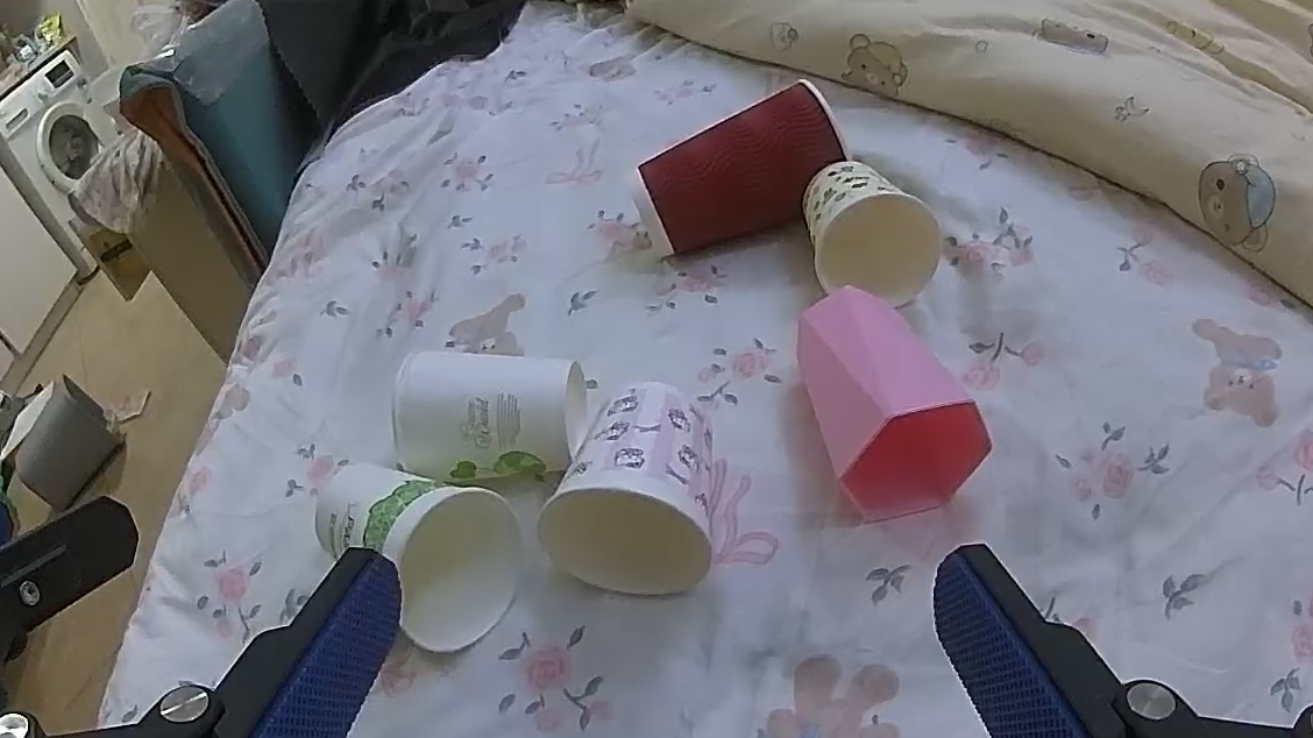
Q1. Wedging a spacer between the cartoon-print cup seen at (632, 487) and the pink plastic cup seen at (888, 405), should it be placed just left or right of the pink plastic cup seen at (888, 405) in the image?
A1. left

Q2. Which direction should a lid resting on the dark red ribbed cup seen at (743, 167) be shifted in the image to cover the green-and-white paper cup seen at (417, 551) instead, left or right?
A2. left

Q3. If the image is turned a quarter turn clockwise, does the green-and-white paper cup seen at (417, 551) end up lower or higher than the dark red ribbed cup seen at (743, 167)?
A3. higher

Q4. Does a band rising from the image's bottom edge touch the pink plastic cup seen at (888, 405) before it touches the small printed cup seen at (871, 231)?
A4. yes

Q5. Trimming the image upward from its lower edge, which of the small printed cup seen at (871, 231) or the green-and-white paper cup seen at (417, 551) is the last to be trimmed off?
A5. the small printed cup

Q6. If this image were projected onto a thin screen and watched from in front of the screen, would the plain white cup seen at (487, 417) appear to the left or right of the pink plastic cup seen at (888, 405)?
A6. left

